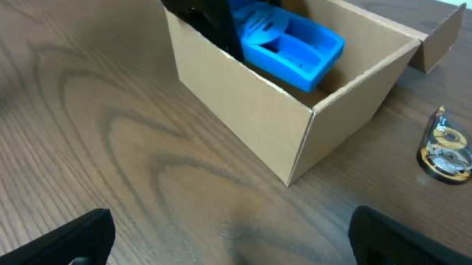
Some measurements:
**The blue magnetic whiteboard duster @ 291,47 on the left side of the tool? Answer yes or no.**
No.

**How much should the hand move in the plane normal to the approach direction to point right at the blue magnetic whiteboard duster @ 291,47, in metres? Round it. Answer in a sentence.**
The alignment correction needed for the blue magnetic whiteboard duster @ 291,47 in the gripper frame is 0.05m to the right and 0.05m up.

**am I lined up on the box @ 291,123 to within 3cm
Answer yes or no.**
No.

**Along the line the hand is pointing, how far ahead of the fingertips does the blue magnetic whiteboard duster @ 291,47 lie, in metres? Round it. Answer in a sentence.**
Only counting the approach direction, the blue magnetic whiteboard duster @ 291,47 is forward of the fingertip plane by 0.15m.

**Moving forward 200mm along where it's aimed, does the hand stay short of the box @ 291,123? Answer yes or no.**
No.

